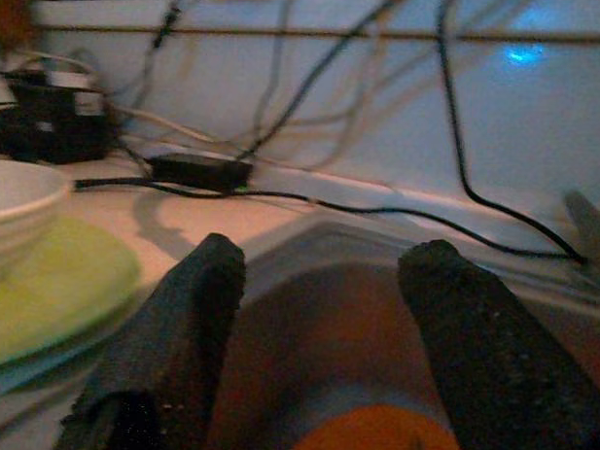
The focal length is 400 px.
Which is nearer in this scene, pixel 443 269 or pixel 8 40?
pixel 443 269

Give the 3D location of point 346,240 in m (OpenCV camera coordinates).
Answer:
(0.046, 0.016, 0.386)

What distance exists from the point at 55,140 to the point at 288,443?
0.515 metres

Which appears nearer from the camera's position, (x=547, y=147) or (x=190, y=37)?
(x=547, y=147)

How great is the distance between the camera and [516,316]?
2.75 inches

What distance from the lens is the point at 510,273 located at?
1.124 ft

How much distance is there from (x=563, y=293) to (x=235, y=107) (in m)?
0.413

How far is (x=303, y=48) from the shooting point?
430 millimetres

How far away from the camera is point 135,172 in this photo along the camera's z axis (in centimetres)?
55.9

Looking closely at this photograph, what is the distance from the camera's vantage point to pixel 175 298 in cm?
7.1

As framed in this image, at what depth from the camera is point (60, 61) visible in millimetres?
650

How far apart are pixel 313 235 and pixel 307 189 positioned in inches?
4.37

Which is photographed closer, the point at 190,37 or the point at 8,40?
the point at 190,37

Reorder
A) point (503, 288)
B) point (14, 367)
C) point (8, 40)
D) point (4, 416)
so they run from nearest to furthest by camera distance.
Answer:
point (503, 288) → point (4, 416) → point (14, 367) → point (8, 40)

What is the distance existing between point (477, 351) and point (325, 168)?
0.423 m

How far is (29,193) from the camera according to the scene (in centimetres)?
25.9

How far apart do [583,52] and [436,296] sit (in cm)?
35.8

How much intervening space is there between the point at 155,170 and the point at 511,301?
0.528 metres

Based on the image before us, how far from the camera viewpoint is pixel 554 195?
36.8 centimetres

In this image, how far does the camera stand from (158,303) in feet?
0.229

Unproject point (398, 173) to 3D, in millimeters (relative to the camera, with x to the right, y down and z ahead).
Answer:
(111, -58, 438)

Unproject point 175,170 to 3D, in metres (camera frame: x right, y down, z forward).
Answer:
(-0.166, -0.072, 0.520)

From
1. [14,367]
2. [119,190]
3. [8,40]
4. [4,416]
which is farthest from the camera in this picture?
[8,40]
